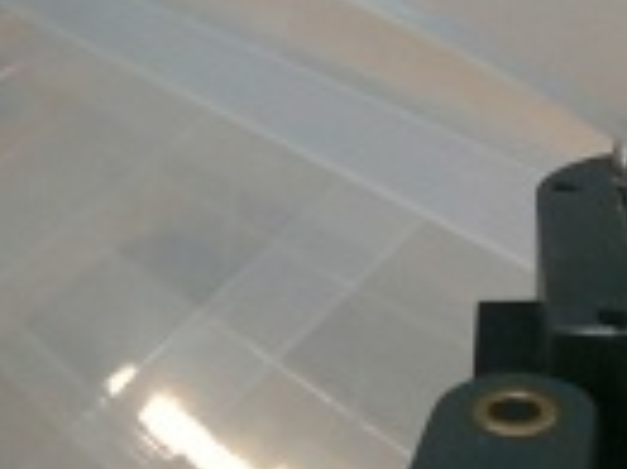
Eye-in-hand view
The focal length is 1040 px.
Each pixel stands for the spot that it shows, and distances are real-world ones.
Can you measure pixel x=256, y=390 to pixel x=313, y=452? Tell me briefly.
approx 34mm
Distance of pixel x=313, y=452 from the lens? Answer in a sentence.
Pixel x=313, y=452 sits about 334mm away.
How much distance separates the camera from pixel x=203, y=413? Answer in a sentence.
It's 358mm away.
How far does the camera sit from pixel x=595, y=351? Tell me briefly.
Close to 81mm.
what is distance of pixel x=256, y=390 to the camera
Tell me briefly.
358mm from the camera.
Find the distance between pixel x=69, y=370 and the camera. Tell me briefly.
Around 391mm.
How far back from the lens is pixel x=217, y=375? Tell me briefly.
367mm, roughly.
